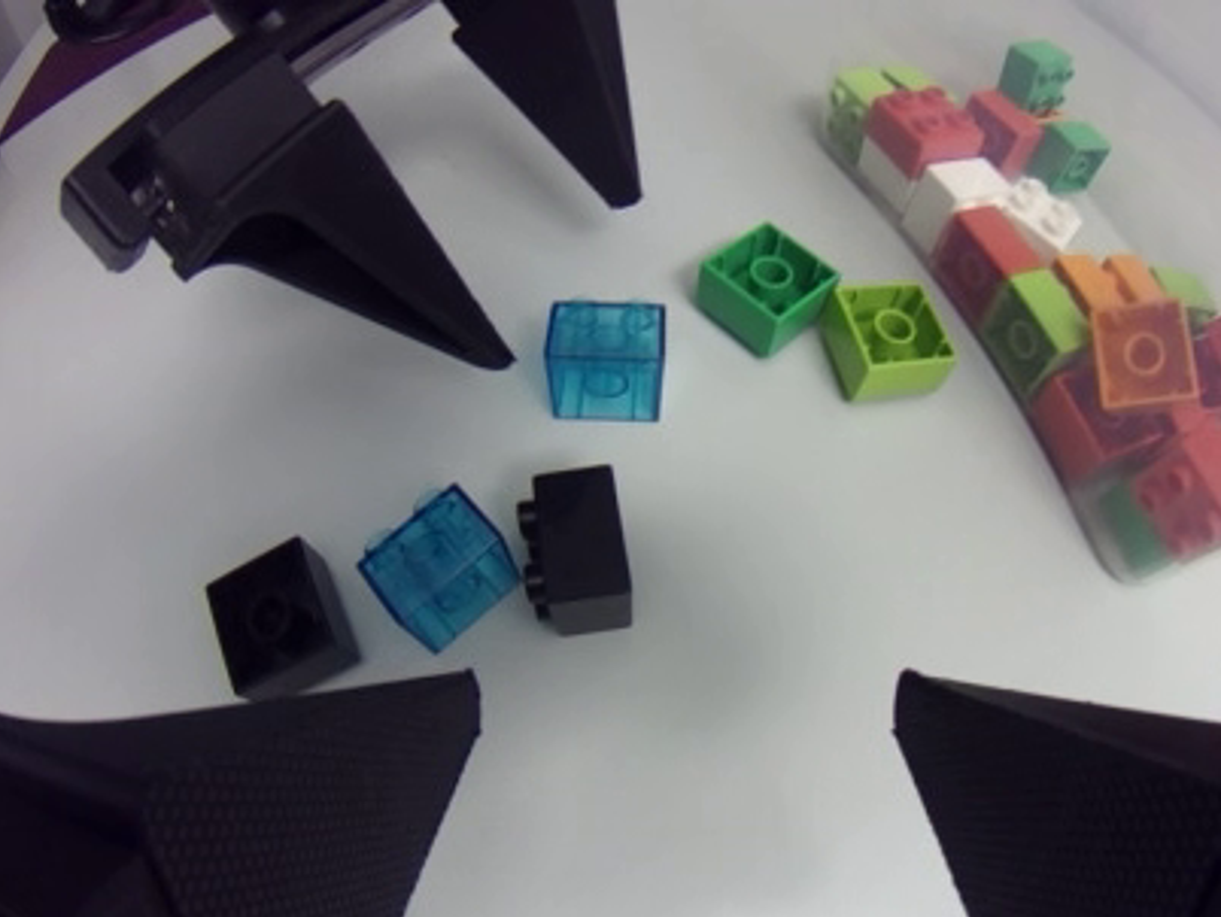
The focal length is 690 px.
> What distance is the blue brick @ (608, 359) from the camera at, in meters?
0.179 meters
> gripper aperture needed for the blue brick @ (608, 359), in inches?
1.2 inches
